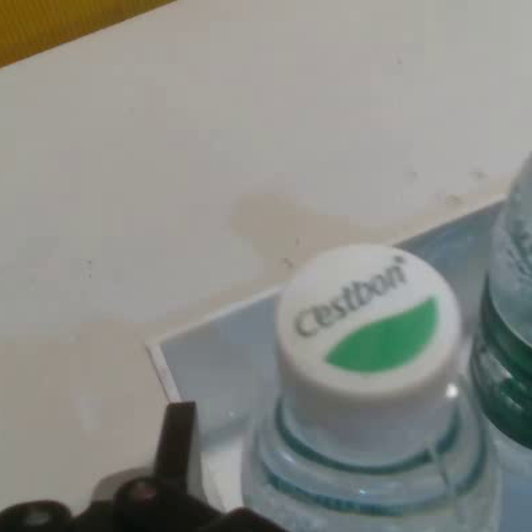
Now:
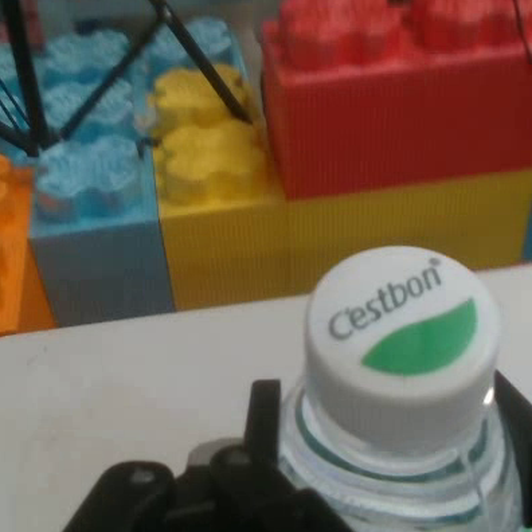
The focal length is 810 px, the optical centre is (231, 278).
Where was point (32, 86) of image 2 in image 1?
out of view
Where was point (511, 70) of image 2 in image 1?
out of view
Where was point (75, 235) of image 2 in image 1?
out of view
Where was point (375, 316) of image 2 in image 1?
moved
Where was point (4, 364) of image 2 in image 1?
out of view
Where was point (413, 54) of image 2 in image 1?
out of view
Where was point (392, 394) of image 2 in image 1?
moved
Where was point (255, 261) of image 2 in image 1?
[83, 29]
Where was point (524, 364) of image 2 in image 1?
[458, 14]
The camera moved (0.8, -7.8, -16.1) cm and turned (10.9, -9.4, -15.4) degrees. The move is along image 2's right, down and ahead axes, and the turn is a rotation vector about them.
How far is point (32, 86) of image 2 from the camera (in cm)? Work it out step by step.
In image 1: out of view, so can't triangulate
Estimated depth ~ 96.5 cm
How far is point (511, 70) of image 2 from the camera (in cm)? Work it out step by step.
In image 1: out of view, so can't triangulate
Estimated depth ~ 86.3 cm
